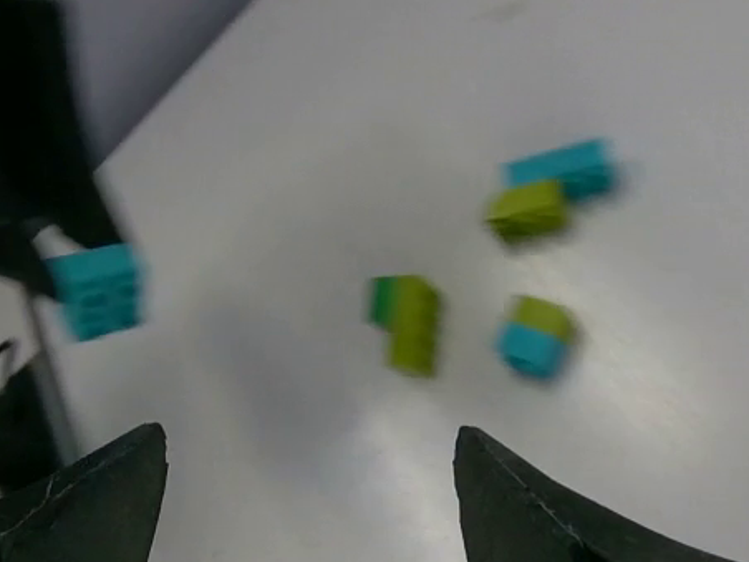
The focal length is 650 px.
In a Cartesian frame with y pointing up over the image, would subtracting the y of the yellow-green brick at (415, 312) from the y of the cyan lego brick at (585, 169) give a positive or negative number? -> positive
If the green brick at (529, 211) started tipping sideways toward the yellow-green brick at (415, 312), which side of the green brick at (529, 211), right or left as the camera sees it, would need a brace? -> left
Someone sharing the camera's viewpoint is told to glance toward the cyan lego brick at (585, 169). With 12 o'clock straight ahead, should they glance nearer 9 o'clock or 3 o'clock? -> 3 o'clock
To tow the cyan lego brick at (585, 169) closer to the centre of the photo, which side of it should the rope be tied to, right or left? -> left
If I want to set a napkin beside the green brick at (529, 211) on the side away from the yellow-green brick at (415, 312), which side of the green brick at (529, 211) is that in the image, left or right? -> right
